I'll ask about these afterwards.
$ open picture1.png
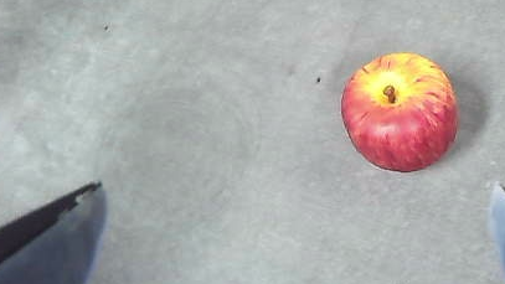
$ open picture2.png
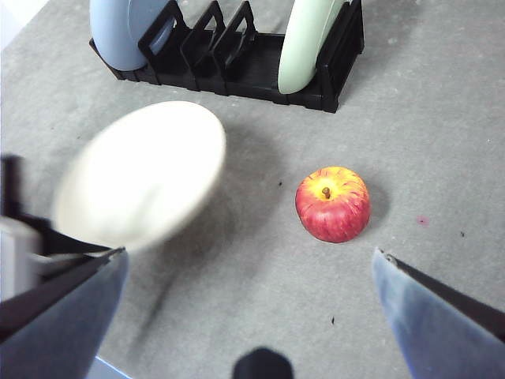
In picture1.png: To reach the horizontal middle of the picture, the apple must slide left.
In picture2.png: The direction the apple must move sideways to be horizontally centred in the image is left.
